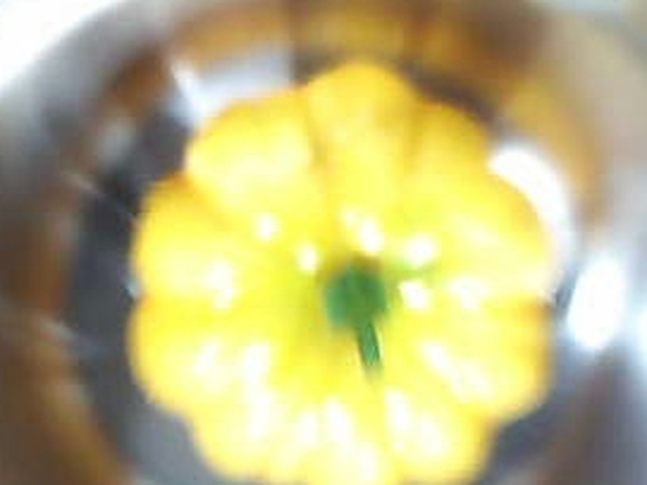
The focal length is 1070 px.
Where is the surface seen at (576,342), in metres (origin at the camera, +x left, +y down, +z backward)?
(-0.048, 0.019, -0.207)

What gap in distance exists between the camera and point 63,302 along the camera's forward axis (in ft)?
0.699

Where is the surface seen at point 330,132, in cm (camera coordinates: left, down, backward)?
(-0.1, -1.9, -18.9)

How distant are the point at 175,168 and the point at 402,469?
0.227 feet

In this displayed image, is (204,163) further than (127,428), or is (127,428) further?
(127,428)

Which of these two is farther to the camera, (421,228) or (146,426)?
(146,426)

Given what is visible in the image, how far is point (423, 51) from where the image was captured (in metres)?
0.188

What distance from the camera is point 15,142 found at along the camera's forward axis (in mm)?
175

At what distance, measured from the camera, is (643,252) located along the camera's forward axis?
0.594 ft

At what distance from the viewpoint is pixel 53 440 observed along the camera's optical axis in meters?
0.212

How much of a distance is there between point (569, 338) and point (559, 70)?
0.059 metres

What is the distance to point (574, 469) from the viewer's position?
0.698ft

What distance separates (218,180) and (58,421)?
0.203 ft

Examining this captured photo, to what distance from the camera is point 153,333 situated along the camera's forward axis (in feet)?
0.651

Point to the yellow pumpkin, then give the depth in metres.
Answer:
(347,295), 0.190 metres

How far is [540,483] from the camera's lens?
21.8 cm

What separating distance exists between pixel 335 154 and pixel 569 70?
4.3 centimetres

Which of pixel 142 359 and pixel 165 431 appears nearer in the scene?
pixel 142 359
